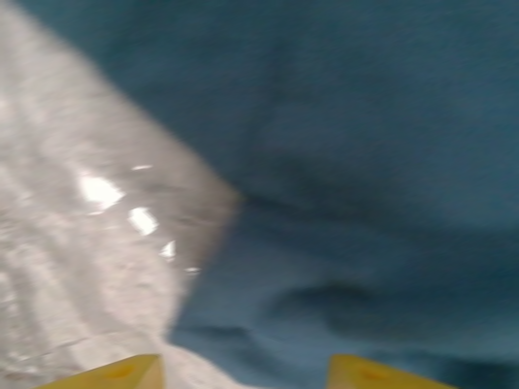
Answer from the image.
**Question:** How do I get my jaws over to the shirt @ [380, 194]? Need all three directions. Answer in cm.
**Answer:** 4.0 centimetres to the right, then 3.3 centimetres up, then 3.9 centimetres forward

